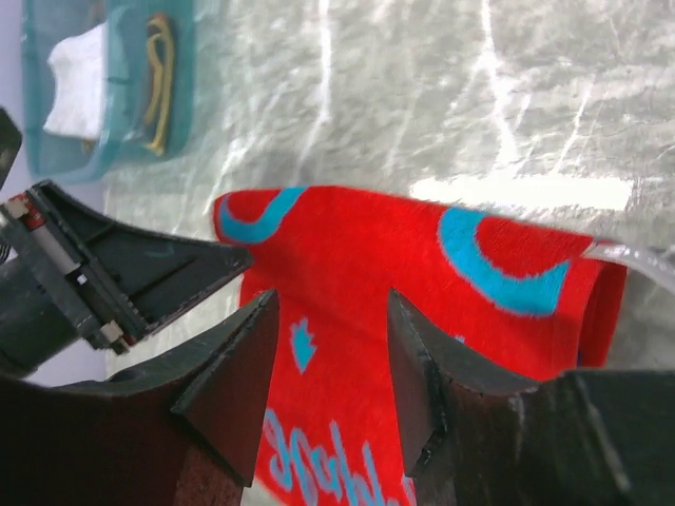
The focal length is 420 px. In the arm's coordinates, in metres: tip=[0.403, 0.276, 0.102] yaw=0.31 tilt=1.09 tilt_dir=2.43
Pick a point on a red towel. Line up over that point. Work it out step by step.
Red towel: pixel (507, 285)
Going straight down, the gripper lands at: (441, 287)
Error right in the image ≈ 0.036 m
Error up in the image ≈ 0.003 m
Image right, in the arm's axes = (cos(yaw), sin(yaw)) = (cos(0.31), sin(0.31)) = (0.952, 0.305)
Image up, in the arm's axes = (-sin(yaw), cos(yaw)) = (-0.305, 0.952)
Move = error right * image right + error up * image up = 0.036 * (0.952, 0.305) + 0.003 * (-0.305, 0.952) = (0.033, 0.014) m
Goal = tip + move = (0.403, 0.276) + (0.033, 0.014) = (0.436, 0.290) m
Length of the move = sqrt(0.033^2 + 0.014^2) = 0.036 m
Lined up before moving (within 0.02 m)? 0.036 >= 0.02, so no
